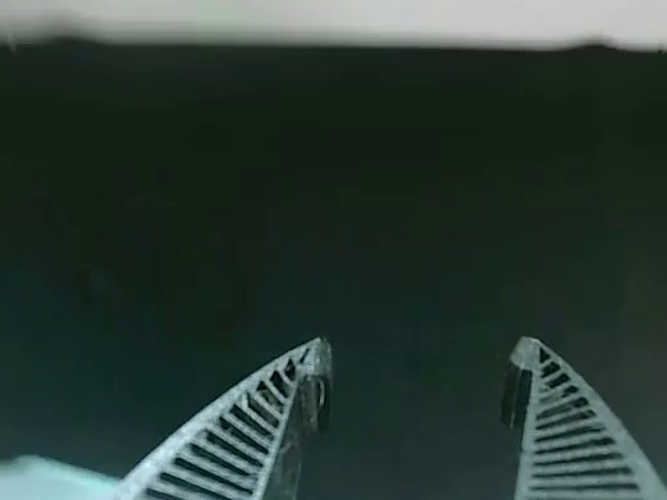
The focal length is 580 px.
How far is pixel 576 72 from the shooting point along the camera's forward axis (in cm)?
44.1

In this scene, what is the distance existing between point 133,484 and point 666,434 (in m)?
0.308

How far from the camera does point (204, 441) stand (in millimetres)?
99

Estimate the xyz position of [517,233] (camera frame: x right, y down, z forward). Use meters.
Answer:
(0.122, -0.011, 0.383)

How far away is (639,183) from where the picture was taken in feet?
1.272

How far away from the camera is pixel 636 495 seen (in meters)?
0.083

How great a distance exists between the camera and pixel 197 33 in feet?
1.687

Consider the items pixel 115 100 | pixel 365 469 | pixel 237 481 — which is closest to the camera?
pixel 237 481

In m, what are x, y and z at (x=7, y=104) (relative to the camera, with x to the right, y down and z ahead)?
(-0.274, -0.123, 0.503)

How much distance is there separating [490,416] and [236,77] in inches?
12.99

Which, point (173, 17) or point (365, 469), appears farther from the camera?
point (173, 17)

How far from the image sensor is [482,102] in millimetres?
439

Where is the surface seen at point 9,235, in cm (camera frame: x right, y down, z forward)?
(-23.7, -1.0, 43.7)

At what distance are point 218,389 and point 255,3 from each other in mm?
323

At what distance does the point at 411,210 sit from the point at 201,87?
210 millimetres

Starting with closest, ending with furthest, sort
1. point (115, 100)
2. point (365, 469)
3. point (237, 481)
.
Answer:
point (237, 481) → point (365, 469) → point (115, 100)

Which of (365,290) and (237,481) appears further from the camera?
(365,290)

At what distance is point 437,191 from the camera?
1.338 feet

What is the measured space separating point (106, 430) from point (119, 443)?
0.49 inches

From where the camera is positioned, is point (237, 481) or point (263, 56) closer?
point (237, 481)

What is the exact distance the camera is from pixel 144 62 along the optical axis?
19.92 inches

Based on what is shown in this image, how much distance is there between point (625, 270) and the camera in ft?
1.174

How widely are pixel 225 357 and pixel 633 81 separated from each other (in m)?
0.355
